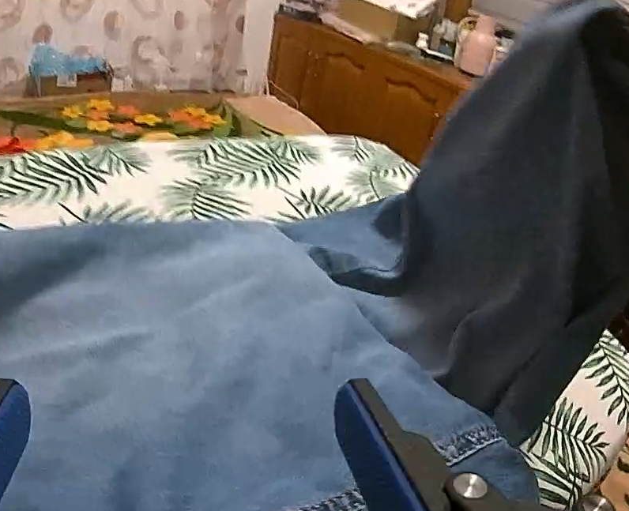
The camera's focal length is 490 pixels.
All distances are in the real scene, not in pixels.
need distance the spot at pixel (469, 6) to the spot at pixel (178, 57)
about 124.4 centimetres
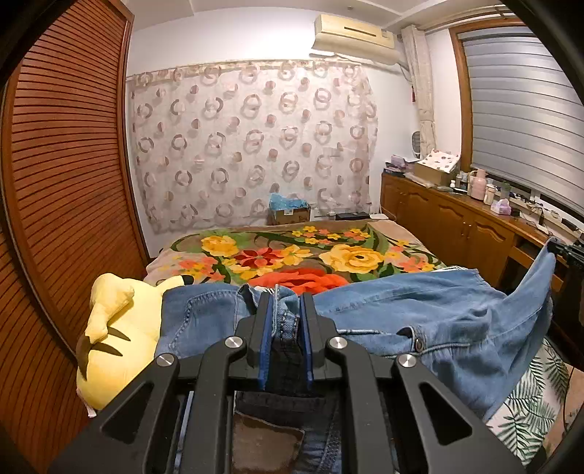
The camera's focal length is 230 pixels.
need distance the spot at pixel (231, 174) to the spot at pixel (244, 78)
about 81.1 centimetres
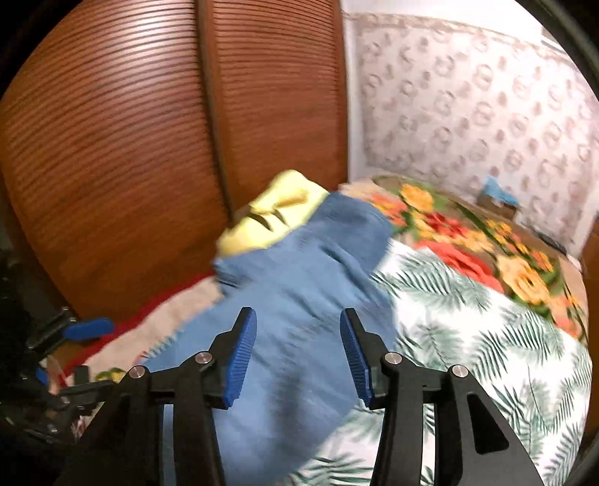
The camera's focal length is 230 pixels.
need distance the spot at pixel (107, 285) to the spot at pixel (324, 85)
about 105.0 centimetres
